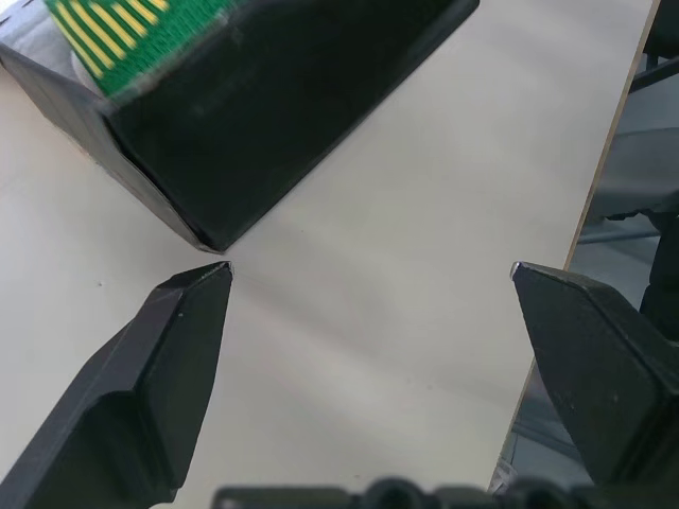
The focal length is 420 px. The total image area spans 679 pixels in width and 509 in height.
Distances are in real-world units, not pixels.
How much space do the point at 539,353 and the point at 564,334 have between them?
0.012 meters

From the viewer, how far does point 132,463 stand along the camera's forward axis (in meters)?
0.062

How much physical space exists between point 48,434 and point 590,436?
8.7cm

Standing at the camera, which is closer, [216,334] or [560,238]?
[216,334]

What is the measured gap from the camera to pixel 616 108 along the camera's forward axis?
23.5cm

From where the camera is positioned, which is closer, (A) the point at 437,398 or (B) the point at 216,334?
(B) the point at 216,334

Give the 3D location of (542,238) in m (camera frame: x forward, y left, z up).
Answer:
(0.209, -0.103, 0.009)

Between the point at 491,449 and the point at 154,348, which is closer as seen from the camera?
the point at 154,348

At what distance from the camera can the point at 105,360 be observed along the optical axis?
0.209 feet

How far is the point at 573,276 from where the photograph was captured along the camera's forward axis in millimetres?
88

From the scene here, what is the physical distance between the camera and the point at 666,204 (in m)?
0.415

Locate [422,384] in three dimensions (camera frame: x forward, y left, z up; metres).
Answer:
(0.182, -0.037, -0.056)

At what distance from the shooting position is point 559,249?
0.209 metres

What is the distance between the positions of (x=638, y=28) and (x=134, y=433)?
0.326 meters

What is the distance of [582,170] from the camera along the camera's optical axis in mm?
222

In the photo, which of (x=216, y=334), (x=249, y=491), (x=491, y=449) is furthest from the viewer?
(x=491, y=449)

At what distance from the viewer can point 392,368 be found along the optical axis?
183mm

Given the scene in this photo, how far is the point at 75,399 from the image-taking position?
0.059 m

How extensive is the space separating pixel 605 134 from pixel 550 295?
0.190 m

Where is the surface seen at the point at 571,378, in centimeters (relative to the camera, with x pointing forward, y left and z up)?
(8.0, -4.5, -2.4)

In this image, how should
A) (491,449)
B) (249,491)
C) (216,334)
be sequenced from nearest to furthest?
(249,491), (216,334), (491,449)

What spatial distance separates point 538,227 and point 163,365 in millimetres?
196
